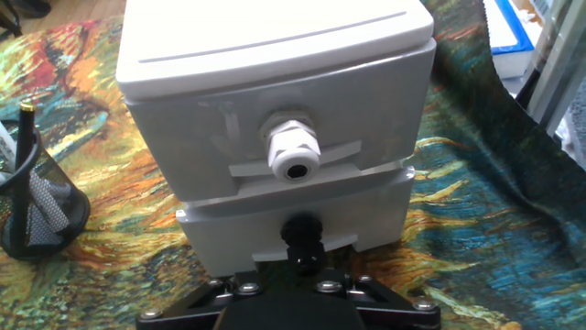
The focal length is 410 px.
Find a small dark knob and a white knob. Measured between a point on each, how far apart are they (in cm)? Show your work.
Small dark knob: at (302, 229), depth ≈ 28.8 cm
White knob: at (294, 147), depth ≈ 21.3 cm
Gap in the image plane ≈ 5.5 cm
Depth gap = 28.8 - 21.3 = 7.5 cm
Straight-line distance = √(gap in the image plane² + depth gap²) = √(5.5² + 7.5²) = 9.3 cm
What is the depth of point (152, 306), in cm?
34.3
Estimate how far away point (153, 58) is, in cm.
21.9
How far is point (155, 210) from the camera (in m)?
0.41
